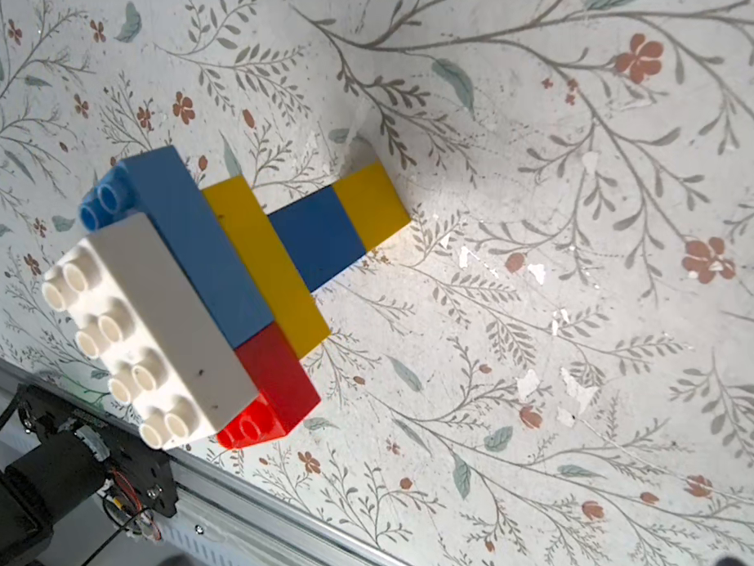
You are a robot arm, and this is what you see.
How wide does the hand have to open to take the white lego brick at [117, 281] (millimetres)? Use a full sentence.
The estimated width of the white lego brick at [117, 281] is 35 mm.
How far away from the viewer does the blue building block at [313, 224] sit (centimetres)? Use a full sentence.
The blue building block at [313, 224] has a depth from the camera of 21.9 cm.
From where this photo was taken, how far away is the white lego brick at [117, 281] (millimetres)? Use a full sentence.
The white lego brick at [117, 281] sits 154 mm from the camera.
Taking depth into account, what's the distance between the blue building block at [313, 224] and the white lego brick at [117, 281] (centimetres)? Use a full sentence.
Measured point to point, the blue building block at [313, 224] and the white lego brick at [117, 281] are 7.8 cm apart.
